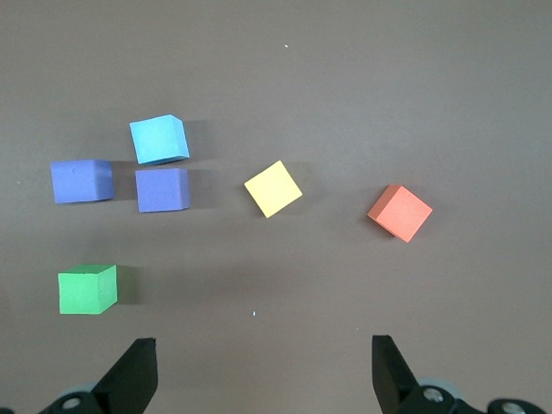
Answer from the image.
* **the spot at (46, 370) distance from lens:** 0.619 metres
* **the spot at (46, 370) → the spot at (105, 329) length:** 0.124 metres
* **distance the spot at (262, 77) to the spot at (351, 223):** 0.269 metres
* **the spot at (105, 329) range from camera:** 0.612 metres
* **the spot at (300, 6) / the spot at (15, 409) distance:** 0.808 metres
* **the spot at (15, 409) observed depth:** 0.625 metres
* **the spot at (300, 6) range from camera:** 0.561 metres
